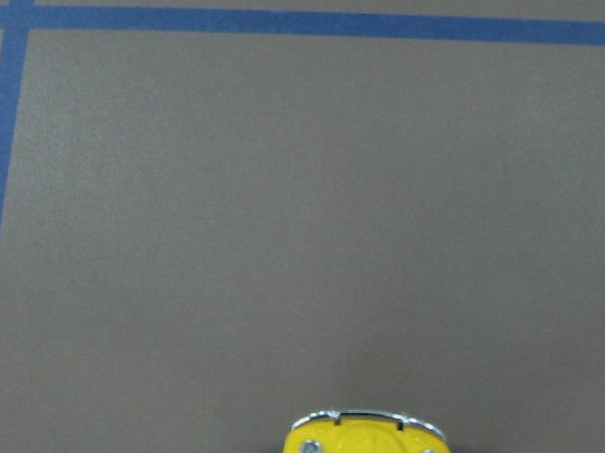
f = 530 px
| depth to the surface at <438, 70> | 203 millimetres |
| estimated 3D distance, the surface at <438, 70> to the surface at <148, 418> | 166 millimetres |
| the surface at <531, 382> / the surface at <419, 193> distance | 77 millimetres |
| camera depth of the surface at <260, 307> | 189 millimetres |
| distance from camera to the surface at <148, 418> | 184 millimetres |
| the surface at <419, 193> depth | 194 millimetres |
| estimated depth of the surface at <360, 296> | 188 millimetres |
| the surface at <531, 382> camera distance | 179 millimetres |
